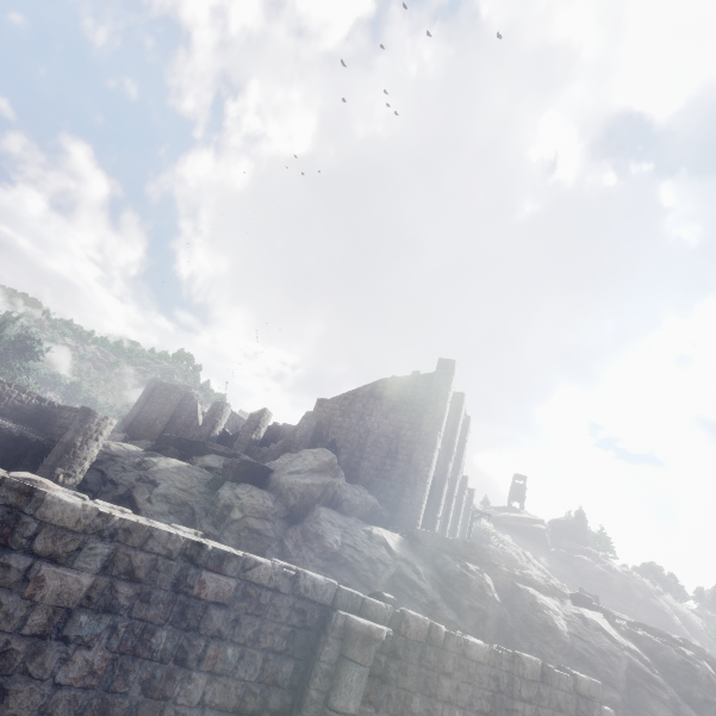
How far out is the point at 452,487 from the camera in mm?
32699

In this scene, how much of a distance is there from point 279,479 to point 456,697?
48.9 ft

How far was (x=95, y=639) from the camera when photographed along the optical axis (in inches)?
201

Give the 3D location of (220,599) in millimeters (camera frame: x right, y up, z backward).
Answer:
(-2158, -3837, -5944)

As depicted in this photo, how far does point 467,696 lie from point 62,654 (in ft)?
24.4

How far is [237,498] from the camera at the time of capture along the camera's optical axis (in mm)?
18213

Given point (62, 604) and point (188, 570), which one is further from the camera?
point (188, 570)

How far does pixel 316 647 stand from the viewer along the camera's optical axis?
21.1ft

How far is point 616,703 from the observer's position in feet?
50.3

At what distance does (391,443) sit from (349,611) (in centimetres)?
2044

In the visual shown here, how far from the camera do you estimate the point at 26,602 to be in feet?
15.9

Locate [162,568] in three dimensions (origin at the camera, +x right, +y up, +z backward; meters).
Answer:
(-2.95, -3.21, -5.68)

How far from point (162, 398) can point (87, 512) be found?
1420 inches

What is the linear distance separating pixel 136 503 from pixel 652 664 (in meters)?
25.4

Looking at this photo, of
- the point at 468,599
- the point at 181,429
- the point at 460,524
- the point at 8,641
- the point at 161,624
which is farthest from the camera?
the point at 460,524

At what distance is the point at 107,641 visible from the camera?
5.16 m

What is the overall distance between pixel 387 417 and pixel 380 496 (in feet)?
18.7

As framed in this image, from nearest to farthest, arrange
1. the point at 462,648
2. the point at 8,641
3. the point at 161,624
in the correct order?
the point at 8,641 < the point at 161,624 < the point at 462,648

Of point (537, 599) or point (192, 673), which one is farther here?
point (537, 599)

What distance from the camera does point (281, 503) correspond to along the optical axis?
19.6 metres

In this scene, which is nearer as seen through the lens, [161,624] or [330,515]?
[161,624]

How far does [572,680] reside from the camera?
932 cm

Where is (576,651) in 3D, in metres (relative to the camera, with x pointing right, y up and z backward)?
(9.39, -12.75, -16.54)
